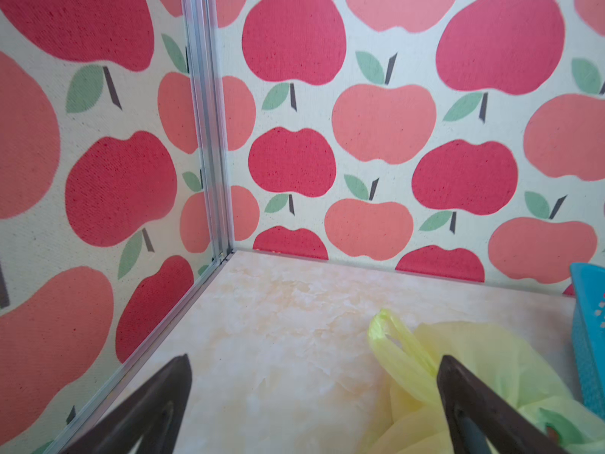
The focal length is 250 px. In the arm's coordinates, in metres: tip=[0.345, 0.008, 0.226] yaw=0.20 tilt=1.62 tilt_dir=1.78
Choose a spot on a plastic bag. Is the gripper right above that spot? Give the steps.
Plastic bag: at (407, 429)
Where the gripper would land: below the picture
Offset right in the picture ~ 0.079 m
Offset up in the picture ~ 0.052 m
Picture right, in the arm's axes = (cos(yaw), sin(yaw)) = (cos(0.20), sin(0.20)) = (0.980, 0.199)
Picture up, in the arm's axes = (-sin(yaw), cos(yaw)) = (-0.199, 0.980)
Move = offset right * picture right + offset up * picture up = 0.079 * (0.980, 0.199) + 0.052 * (-0.199, 0.980) = (0.067, 0.067) m
Goal = tip + move = (0.345, 0.008) + (0.067, 0.067) = (0.412, 0.075) m
Length of the move = sqrt(0.067**2 + 0.067**2) = 0.095 m
Lined up (within 0.02 m)? 0.095 >= 0.02, so no
